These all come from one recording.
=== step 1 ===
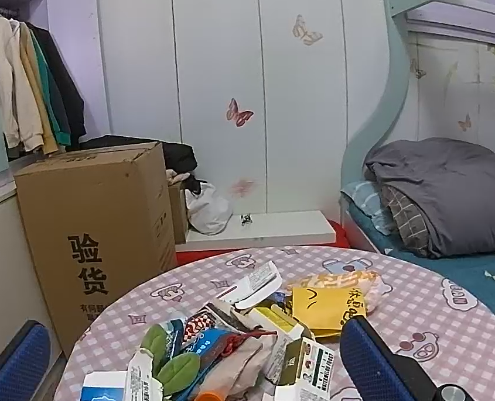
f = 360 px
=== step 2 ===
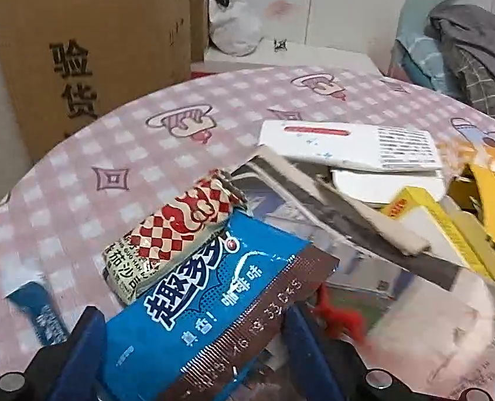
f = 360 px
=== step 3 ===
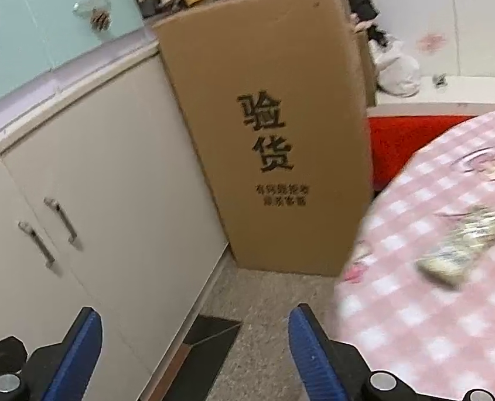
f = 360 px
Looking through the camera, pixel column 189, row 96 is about 0.888 metres away.
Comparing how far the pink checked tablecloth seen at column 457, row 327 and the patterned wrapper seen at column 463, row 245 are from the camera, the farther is the patterned wrapper.
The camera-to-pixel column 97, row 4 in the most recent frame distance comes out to 0.757 metres.
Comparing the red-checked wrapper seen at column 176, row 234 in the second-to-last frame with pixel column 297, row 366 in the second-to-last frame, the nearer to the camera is pixel column 297, row 366 in the second-to-last frame.
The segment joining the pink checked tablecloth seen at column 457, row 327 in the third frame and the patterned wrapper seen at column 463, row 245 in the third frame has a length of 0.058 metres.
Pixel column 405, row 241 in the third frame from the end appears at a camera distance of 1.156 metres.
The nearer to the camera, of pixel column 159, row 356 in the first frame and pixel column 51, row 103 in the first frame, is pixel column 159, row 356 in the first frame.
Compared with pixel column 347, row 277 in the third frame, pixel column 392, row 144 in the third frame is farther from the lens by 0.959 metres.
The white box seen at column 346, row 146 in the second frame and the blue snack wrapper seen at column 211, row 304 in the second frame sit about 0.117 metres from each other.
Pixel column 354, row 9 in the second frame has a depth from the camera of 1.250 metres.
